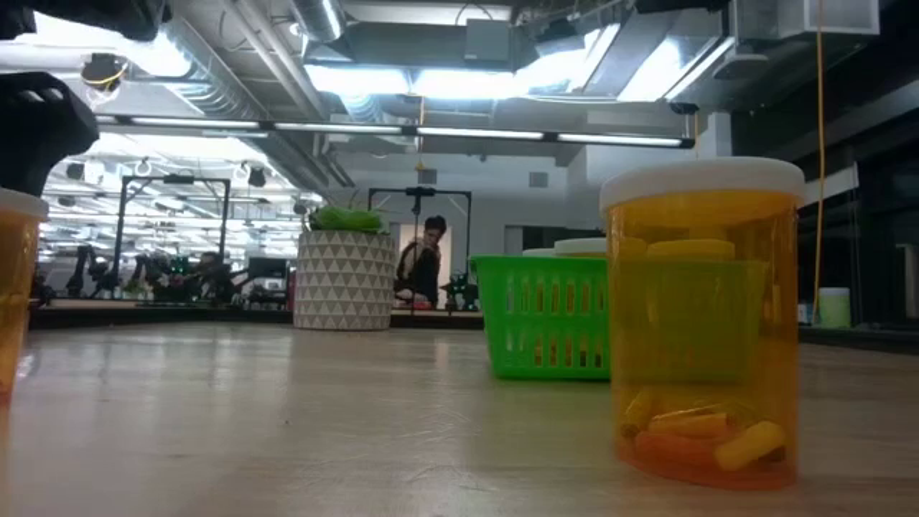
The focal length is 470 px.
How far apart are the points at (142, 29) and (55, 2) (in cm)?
2.8
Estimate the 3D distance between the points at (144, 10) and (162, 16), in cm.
2.7
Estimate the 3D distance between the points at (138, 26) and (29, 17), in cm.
4.2
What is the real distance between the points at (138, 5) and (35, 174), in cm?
8.7
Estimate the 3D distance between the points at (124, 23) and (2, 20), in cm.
4.0
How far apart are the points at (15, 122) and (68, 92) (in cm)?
2.5
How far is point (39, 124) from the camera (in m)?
0.198
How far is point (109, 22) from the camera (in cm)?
18.7
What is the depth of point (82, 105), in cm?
22.3
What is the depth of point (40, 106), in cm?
22.5
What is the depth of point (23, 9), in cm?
18.1
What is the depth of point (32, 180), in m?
0.196
